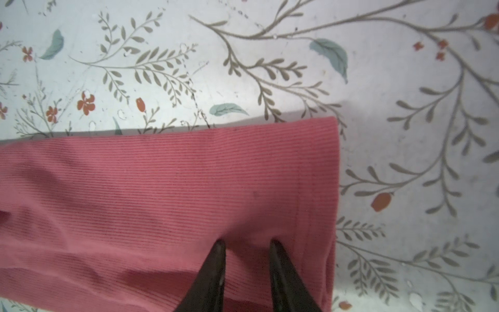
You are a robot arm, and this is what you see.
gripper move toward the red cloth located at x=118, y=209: 85 millimeters to the left, 3 millimeters up, 27 millimeters forward
